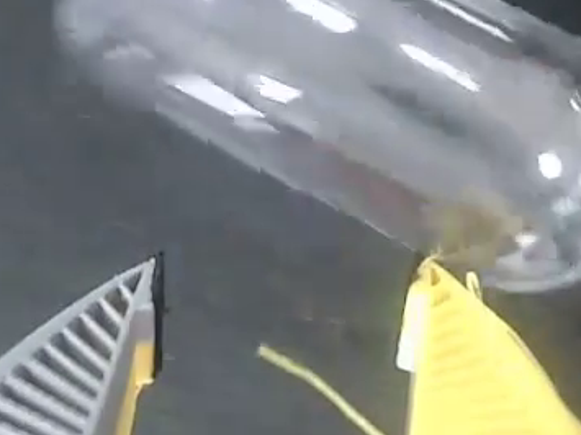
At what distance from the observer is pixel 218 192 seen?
0.164 metres

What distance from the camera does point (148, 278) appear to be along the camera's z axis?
122 mm

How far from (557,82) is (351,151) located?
4.0cm

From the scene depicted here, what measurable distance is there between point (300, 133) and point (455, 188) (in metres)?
0.033

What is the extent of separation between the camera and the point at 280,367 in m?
0.173

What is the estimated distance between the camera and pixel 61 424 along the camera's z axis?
0.093 metres

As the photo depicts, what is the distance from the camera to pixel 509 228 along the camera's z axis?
0.480 ft

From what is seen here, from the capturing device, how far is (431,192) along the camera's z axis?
0.149 m

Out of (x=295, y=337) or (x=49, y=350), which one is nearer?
(x=49, y=350)

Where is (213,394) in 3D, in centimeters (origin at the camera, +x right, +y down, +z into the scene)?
(-1.9, 4.3, 18.1)

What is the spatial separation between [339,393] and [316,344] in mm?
12

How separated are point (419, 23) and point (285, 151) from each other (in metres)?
0.037

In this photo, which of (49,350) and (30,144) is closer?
(49,350)

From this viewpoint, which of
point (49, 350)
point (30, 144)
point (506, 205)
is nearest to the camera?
point (49, 350)

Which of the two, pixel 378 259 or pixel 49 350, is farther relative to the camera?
pixel 378 259

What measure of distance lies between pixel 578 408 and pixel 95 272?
0.111 m

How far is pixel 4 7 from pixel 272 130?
0.231 feet

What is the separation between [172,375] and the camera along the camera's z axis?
0.602 feet

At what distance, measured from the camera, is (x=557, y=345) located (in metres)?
0.151

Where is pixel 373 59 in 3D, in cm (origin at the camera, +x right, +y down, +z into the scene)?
(1.6, -3.1, 14.5)

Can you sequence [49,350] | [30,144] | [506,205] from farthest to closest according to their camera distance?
[30,144] > [506,205] > [49,350]

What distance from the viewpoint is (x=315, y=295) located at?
164 mm

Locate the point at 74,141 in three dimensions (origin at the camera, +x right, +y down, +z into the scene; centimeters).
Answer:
(-5.1, -1.8, 17.2)
